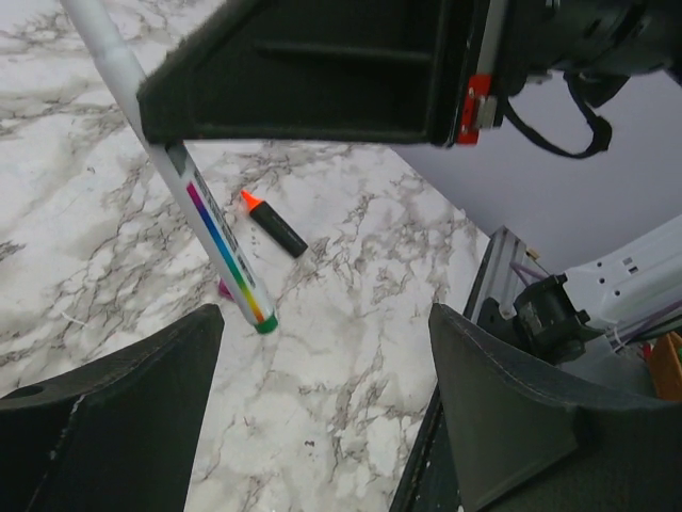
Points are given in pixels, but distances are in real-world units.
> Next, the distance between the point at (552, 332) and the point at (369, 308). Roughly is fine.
8 in
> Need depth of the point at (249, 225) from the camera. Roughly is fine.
18 in
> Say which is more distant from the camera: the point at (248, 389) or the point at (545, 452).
the point at (248, 389)
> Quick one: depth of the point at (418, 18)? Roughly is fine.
5 in
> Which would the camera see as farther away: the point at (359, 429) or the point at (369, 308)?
the point at (369, 308)
